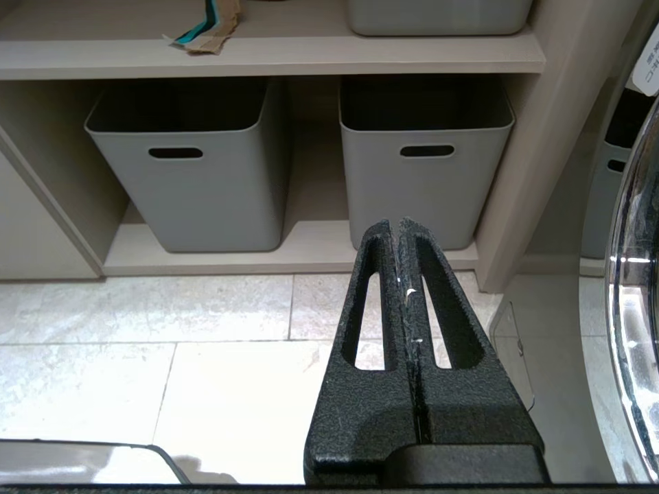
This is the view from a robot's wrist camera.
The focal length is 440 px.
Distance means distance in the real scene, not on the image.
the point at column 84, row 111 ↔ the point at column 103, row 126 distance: 15.0cm
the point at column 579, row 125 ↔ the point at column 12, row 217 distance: 84.2cm
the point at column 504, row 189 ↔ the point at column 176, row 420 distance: 63.1cm
